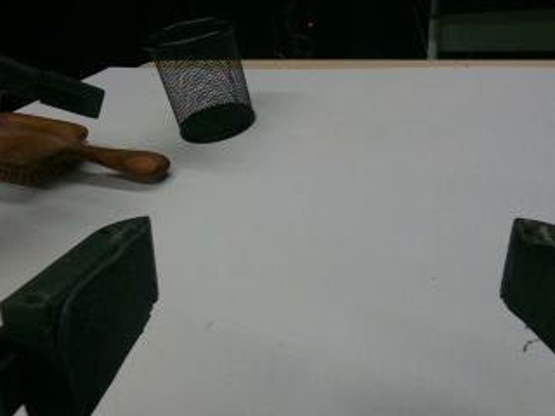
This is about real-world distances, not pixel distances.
(1) Please determine how far apart the point at (108,221) and the point at (240,233) are.
Solution: 0.116 meters
(2) Please determine how far apart the point at (214,99) and the point at (228,117) are.
Solution: 0.022 meters
(3) Please determine how far apart the point at (410,110) and the point at (469,383) are.
Solution: 0.268 meters
(4) The point at (522,144) or the point at (214,99), which one's closer?
Solution: The point at (522,144)
(5) When you look at this photo, can you tell me which of the two, the point at (469,383) or the point at (108,221), is positioned farther away from the camera that took it?
Solution: The point at (108,221)
